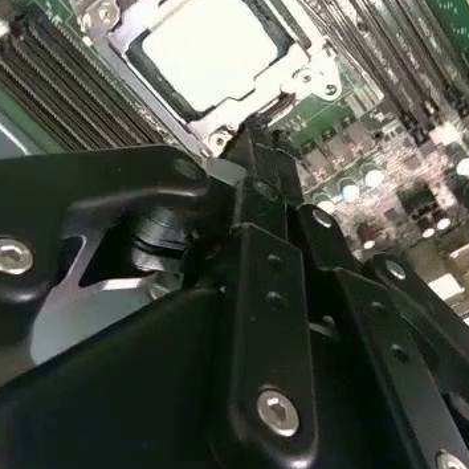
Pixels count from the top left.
Q: So if the cpu at <211, 44> were to go to where the cover at <302, 66> is, what's that move in the camera's left/right, up/down and forward/back? Use centimeters.
A: 3.7 centimetres to the right, 0.7 centimetres down, 0.9 centimetres forward
Q: I'm curious, is the cpu at <211, 44> wider than 2 centimetres? Answer yes or no.
A: yes
